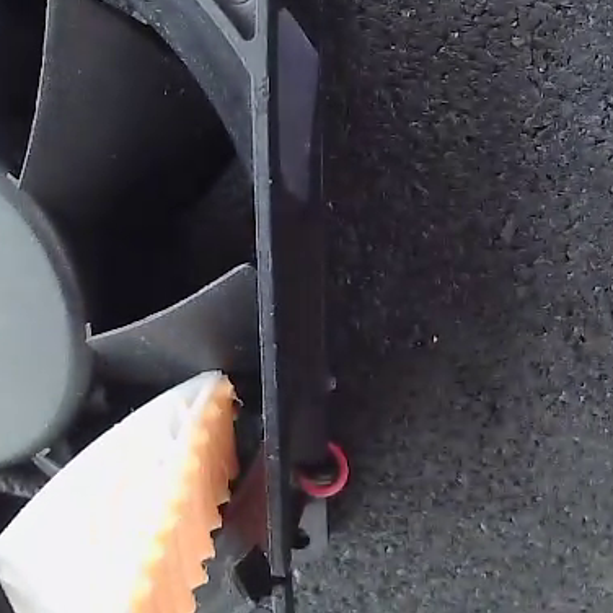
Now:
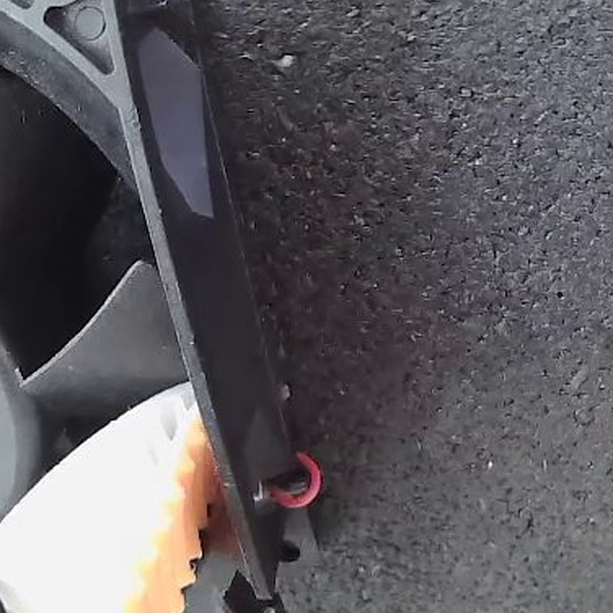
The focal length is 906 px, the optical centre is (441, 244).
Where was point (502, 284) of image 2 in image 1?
[407, 137]
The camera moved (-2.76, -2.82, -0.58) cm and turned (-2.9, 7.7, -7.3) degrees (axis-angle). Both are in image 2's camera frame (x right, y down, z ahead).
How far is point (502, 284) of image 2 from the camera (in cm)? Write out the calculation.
Match in image 1: (407, 137)
Lens distortion: small
Without the rotation = (407, 137) rotated by (2.9, -7.7, 7.3) degrees = (301, 77)
Shift in y = 77 - 284 = -207 px
Pixels from centre = 77 - 244 = -167 px
Depth = (focal length * move down - pixels from centre * move ahead) / shift = (906 * (-2.82) - (-167) * (-0.58)) / (-207) = (-2554.92 - 96.86) / (-207) = -2651.78 / (-207) = 12.8 cm
